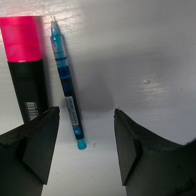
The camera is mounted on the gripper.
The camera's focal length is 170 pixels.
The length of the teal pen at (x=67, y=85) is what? 12.2 cm.
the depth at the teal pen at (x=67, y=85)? 14.5 cm.
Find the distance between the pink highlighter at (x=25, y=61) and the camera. 12.9 cm.
